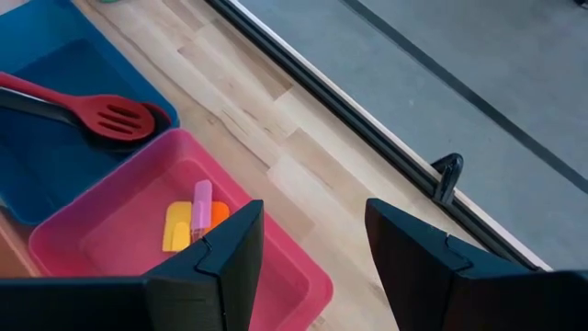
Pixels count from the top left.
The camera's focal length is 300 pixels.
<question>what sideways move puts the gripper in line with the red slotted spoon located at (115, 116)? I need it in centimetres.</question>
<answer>23 cm to the left.</answer>
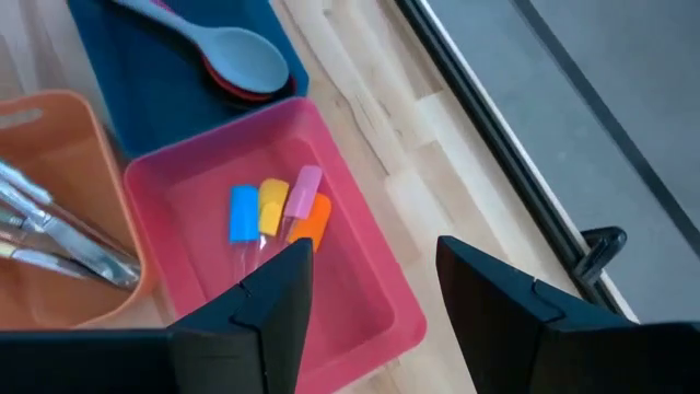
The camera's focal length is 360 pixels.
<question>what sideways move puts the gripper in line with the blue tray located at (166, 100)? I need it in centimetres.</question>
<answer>22 cm to the left.</answer>
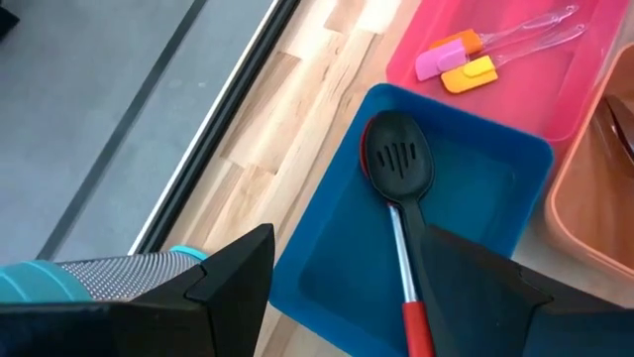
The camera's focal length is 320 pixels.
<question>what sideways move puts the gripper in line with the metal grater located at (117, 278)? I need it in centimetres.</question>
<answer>18 cm to the left.</answer>
